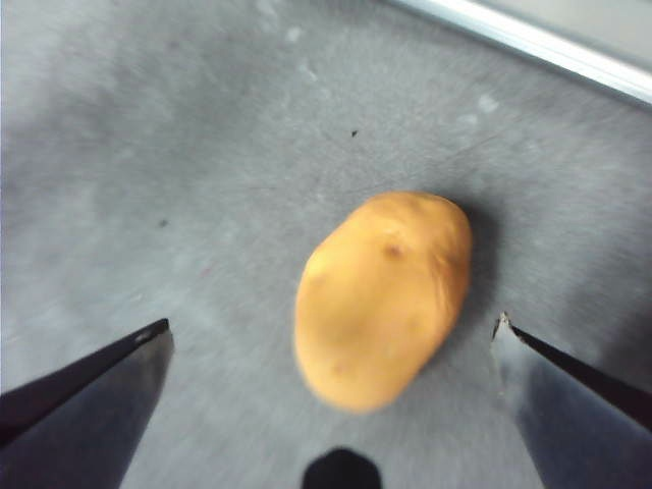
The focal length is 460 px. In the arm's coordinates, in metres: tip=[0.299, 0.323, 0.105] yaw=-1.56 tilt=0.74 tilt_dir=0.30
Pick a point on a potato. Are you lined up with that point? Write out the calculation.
Potato: at (384, 295)
Spot straight below the gripper: (358, 346)
Offset right in the image ≈ 0.011 m
Offset up in the image ≈ 0.018 m
Image right, in the arm's axes = (cos(yaw), sin(yaw)) = (cos(-1.56), sin(-1.56)) = (0.011, -1.000)
Image up, in the arm's axes = (-sin(yaw), cos(yaw)) = (1.000, 0.011)
Move = offset right × image right + offset up × image up = 0.011 × (0.011, -1.000) + 0.018 × (1.000, 0.011) = (0.018, -0.011) m
Target = tip + move = (0.299, 0.323) + (0.018, -0.011) = (0.317, 0.312) m
Length of the move = √(0.018² + (-0.011)²) = 0.021 m
Lined up (within 0.02 m)? 0.021 ≥ 0.02, so no
